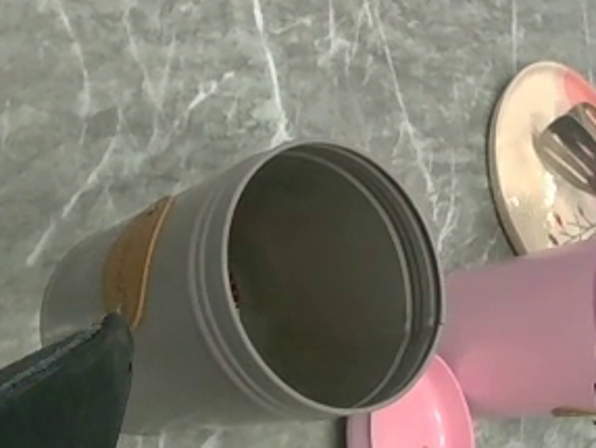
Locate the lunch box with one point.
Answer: I can't find the lunch box in this picture.
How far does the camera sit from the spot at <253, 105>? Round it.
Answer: 19 in
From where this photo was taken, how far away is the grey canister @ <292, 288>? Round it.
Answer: 16 in
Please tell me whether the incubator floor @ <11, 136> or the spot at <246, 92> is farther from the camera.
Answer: I'd need a view that shows the incubator floor, and this one doesn't.
